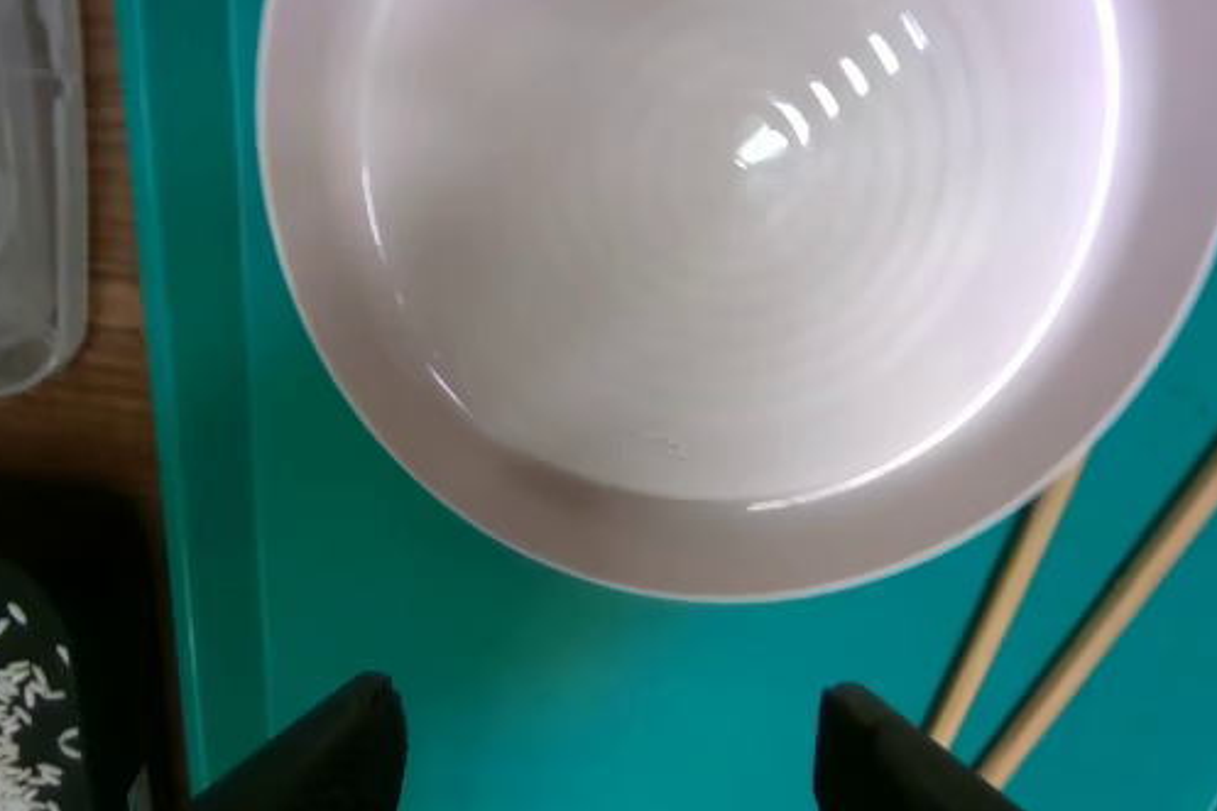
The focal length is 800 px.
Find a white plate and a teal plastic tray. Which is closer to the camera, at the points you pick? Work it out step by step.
White plate: at (748, 251), depth ≈ 17.2 cm
Teal plastic tray: at (613, 709), depth ≈ 21.9 cm
Depths: 17.2 < 21.9
Closer to the camera: white plate
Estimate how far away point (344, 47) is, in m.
0.154
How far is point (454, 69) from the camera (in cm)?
16.0
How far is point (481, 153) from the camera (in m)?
0.166
